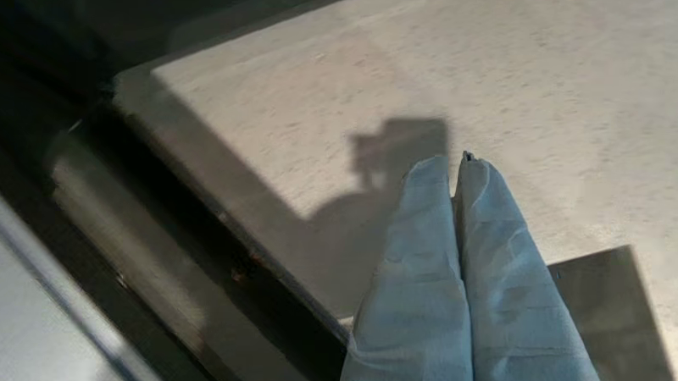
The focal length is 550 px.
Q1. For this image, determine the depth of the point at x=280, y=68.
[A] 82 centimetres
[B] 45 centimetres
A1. B

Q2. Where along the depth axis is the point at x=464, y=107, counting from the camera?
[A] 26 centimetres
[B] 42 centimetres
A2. B

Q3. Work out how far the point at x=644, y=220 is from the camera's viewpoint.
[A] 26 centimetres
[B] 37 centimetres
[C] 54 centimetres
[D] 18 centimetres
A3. B

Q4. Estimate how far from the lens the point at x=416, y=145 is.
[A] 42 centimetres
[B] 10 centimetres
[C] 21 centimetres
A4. A

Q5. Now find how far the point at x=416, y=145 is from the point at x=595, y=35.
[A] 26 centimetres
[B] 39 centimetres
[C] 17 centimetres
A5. C

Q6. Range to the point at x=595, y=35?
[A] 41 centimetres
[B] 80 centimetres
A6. A

